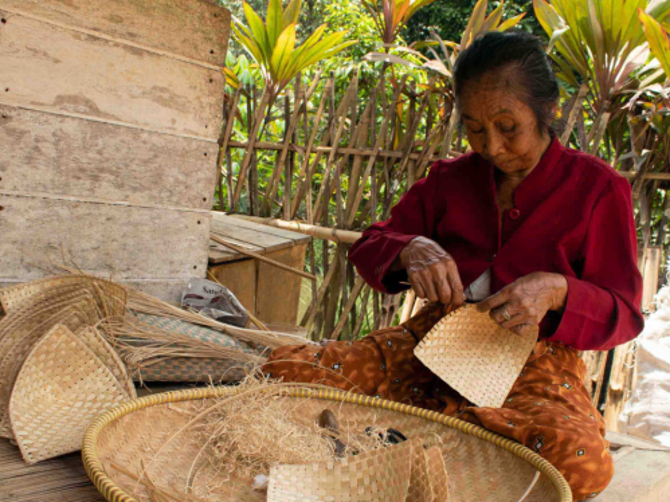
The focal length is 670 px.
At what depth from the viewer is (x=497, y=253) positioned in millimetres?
1583

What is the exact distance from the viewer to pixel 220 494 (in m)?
1.11

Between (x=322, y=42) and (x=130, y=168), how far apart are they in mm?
1748

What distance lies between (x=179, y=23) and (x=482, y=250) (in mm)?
1318

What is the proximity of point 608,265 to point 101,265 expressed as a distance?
1.54 metres

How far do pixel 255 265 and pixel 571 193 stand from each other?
170 centimetres

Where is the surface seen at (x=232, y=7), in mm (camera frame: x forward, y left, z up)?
(16871, 2595, 6192)

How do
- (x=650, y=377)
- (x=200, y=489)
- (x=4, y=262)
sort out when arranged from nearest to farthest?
(x=200, y=489)
(x=4, y=262)
(x=650, y=377)

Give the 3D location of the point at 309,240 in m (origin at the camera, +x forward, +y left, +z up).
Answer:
(3.51, 0.14, 0.05)

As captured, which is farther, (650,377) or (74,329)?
(650,377)

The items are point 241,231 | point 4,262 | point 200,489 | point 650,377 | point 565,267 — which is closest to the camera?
point 200,489

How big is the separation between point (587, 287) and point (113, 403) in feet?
3.30

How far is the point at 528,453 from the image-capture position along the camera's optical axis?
1194 millimetres

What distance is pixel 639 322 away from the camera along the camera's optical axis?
1479mm

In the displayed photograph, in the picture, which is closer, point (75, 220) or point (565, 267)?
point (565, 267)

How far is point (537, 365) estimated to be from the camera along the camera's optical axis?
1.50 m

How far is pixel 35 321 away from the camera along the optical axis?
1.51 metres

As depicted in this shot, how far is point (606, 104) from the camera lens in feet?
8.50

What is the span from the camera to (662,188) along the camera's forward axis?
108 inches

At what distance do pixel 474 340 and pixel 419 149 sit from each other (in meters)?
2.12

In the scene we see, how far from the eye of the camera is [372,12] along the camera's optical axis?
4340 millimetres

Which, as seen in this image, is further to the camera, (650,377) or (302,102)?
(302,102)

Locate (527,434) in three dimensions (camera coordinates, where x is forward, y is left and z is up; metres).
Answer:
(1.28, -0.37, -0.35)
